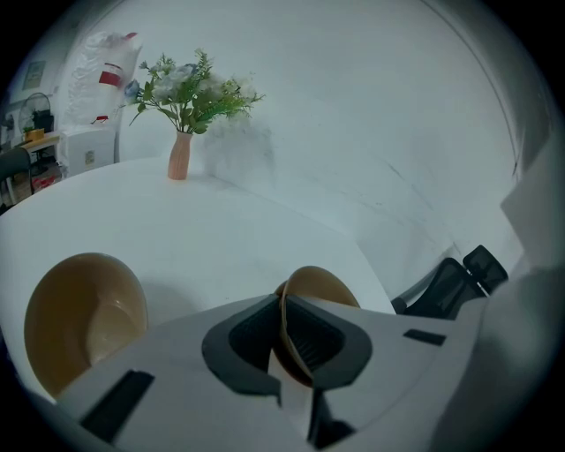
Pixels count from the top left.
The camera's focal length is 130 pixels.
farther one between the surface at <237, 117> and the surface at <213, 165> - The surface at <213, 165>.
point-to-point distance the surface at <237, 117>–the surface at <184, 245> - 16.1 inches.
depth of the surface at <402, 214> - 17.0 inches.
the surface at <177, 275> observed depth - 5.3 inches.
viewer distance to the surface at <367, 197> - 16.6 inches.
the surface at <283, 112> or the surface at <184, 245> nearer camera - The surface at <184, 245>.
